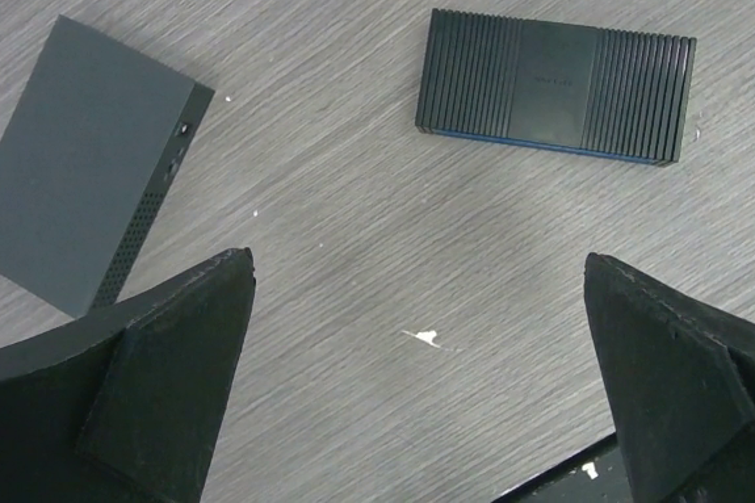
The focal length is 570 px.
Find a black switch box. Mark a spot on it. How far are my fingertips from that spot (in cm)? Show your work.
Where the fingertips would meet: pixel (416, 259), depth ~ 14.9 cm
Black switch box: pixel (112, 109), depth ~ 33.2 cm
Forward = object depth - fingertip depth = 33.2 - 14.9 = 18.3 cm
Right of the fingertips ~ -18.3 cm
Down from the fingertips ~ -6.6 cm
Distance = sqrt(forward**2 + right**2 + down**2) = sqrt(18.3**2 + (-18.3)**2 + (-6.6)**2) = 26.7 cm
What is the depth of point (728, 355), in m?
0.08
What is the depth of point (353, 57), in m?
0.34
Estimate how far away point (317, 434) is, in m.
0.34
